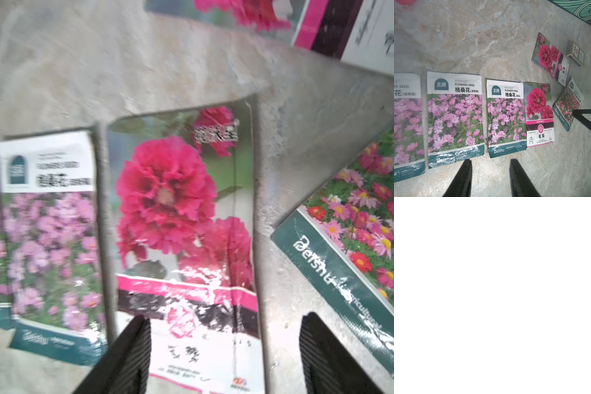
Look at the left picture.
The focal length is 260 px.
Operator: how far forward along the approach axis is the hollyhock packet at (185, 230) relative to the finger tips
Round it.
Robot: 8 centimeters
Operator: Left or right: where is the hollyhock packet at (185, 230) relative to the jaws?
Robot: Left
